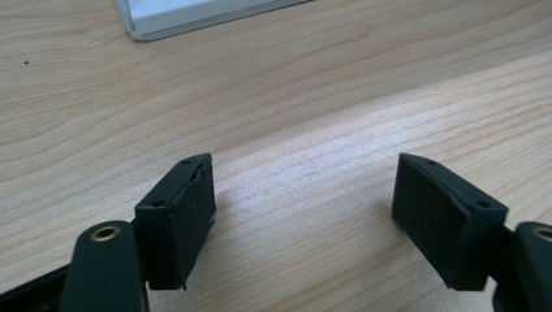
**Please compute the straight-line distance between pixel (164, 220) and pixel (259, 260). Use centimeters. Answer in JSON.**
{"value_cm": 4.5}

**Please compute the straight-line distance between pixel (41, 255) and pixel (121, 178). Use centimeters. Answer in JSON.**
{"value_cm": 3.6}

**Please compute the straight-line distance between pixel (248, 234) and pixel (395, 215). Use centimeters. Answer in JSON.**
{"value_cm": 5.4}

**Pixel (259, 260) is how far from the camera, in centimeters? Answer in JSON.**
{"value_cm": 9.8}

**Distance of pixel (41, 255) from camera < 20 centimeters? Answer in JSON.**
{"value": true}

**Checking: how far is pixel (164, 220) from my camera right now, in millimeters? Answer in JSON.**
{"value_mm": 63}

